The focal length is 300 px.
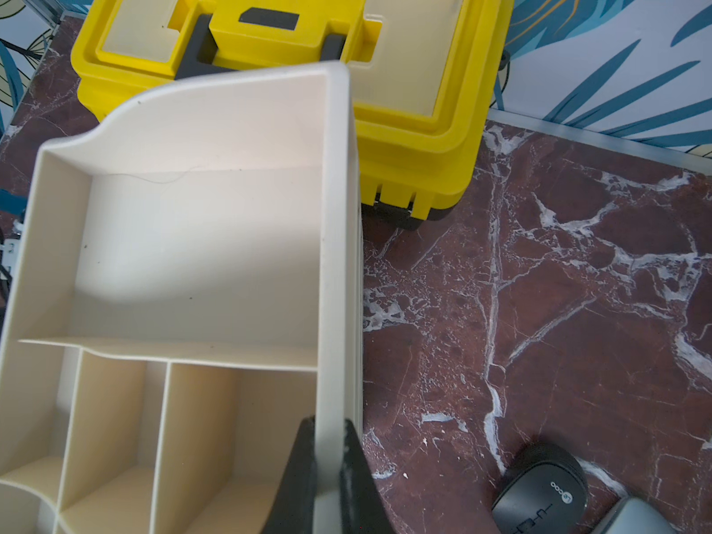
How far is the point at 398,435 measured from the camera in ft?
1.14

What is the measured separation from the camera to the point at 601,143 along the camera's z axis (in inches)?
15.75

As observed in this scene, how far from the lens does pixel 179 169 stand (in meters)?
0.15

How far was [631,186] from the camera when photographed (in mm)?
384

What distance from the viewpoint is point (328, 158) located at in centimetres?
9.3

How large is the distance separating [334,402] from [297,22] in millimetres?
259

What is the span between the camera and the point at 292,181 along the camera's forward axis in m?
0.15

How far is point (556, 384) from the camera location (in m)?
0.35

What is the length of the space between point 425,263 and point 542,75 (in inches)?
9.37

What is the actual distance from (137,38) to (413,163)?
0.25 metres

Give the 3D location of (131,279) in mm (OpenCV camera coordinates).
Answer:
(-122, 6, 150)

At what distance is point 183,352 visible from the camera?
0.396 ft

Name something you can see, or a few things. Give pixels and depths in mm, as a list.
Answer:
- organizer [336, 231]: 89 mm

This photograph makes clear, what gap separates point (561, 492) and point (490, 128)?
37.6 centimetres

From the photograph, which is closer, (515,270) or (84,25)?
(84,25)

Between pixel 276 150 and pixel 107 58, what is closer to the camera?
pixel 276 150

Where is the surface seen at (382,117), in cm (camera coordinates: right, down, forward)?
(1.7, -9.9, 21.5)

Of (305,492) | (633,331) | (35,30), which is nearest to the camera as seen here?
(305,492)
